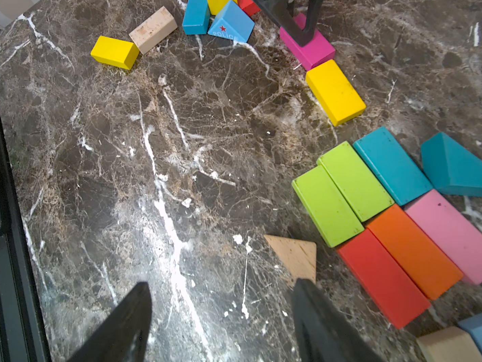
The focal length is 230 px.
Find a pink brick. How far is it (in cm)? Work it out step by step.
Position in the image: (456, 235)
Edge pixels: (440, 248), (469, 222)
Span in pixels = √((469 − 440)² + (248 − 222)²) = 39 px
Actual span ≈ 2.8 cm
Depth = focal length × actual span ÷ span in pixels = 230 × 2.8 ÷ 39 = 16.5 cm
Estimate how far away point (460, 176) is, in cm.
16.7
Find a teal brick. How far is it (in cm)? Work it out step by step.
Position in the image: (392, 164)
Edge pixels: (377, 178), (407, 154)
Span in pixels = √((407 − 377)² + (178 − 154)²) = 38 px
Actual span ≈ 3.1 cm
Depth = focal length × actual span ÷ span in pixels = 230 × 3.1 ÷ 38 = 18.8 cm
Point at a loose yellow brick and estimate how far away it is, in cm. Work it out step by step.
Position in the image: (113, 52)
Edge pixels: (111, 65), (118, 39)
Span in pixels = √((118 − 111)² + (65 − 39)²) = 27 px
Actual span ≈ 3.4 cm
Depth = focal length × actual span ÷ span in pixels = 230 × 3.4 ÷ 27 = 29.0 cm
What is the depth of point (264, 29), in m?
0.278
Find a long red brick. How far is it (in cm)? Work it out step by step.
Position in the image: (383, 275)
Edge pixels: (366, 291), (398, 264)
Span in pixels = √((398 − 366)² + (291 − 264)²) = 42 px
Actual span ≈ 3.1 cm
Depth = focal length × actual span ÷ span in pixels = 230 × 3.1 ÷ 42 = 17.0 cm
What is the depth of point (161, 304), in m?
0.218
